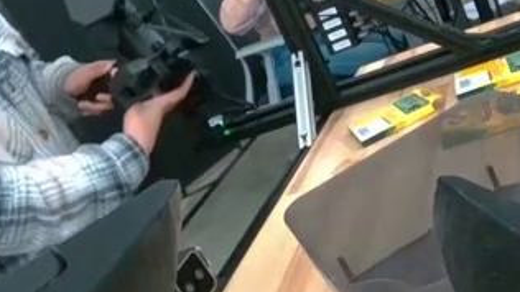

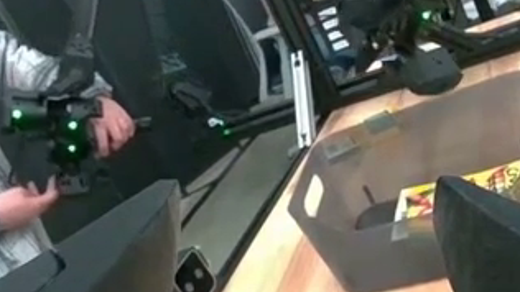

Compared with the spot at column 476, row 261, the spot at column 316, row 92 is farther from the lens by 0.672 meters.
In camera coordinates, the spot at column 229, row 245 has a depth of 0.555 meters.
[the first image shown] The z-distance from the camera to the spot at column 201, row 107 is 0.770 meters.
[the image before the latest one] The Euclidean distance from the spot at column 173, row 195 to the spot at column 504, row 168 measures 0.372 meters.
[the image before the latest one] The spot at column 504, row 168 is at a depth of 0.407 meters.
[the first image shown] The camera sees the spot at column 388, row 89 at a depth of 0.763 meters.
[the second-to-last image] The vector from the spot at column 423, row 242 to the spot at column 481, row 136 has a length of 0.093 meters.
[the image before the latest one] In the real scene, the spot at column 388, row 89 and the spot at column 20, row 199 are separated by 0.503 meters, point to point.
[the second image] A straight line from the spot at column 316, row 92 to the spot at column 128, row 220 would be 0.694 meters long.
